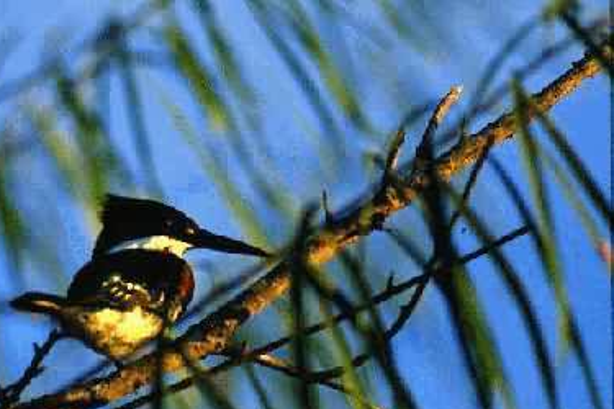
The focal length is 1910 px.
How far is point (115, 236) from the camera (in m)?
1.34
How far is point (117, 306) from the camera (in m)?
1.08
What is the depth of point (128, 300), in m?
1.09
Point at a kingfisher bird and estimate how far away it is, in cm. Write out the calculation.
Pixel: (131, 277)
Edges: (63, 332), (197, 224)
Size in the image = sqrt((197 - 63)^2 + (332 - 224)^2) = 172 px
Actual size ≈ 10.3 cm
Distance = focal length * actual size / size in the image = 1910 * 10.3 / 172 = 114.4 cm
